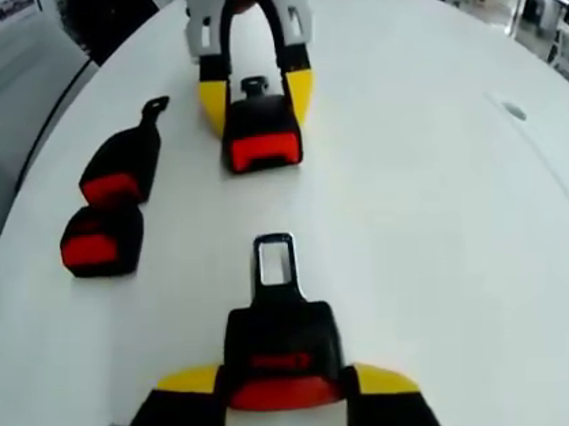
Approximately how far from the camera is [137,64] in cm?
37.5

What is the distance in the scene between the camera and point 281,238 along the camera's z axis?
6.17 inches

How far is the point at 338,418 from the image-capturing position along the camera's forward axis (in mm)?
104

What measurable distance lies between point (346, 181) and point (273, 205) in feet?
0.173

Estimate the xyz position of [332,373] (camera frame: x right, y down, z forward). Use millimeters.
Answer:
(19, 61, 97)

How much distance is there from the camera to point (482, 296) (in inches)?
5.33

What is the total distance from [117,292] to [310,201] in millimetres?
132

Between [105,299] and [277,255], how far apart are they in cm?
10.9

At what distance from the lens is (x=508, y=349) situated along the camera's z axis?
113mm

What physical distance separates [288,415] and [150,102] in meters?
0.307

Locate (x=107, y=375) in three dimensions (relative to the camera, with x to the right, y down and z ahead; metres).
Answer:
(-0.096, 0.086, 0.116)

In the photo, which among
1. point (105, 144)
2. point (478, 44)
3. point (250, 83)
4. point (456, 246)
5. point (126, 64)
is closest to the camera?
point (456, 246)

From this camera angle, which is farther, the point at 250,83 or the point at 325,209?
the point at 250,83

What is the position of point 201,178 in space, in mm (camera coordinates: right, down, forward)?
(-59, -25, 198)

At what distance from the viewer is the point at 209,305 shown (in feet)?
0.462

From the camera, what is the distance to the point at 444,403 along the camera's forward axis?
0.336ft

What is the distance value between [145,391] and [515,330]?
212 mm

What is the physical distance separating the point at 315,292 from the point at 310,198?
6.3 cm

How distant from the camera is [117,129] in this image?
253 millimetres

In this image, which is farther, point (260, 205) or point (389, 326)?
point (260, 205)

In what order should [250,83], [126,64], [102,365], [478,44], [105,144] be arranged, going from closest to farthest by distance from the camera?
[102,365] < [105,144] < [250,83] < [126,64] < [478,44]

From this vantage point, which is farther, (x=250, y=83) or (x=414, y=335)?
(x=250, y=83)

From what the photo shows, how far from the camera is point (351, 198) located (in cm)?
18.1
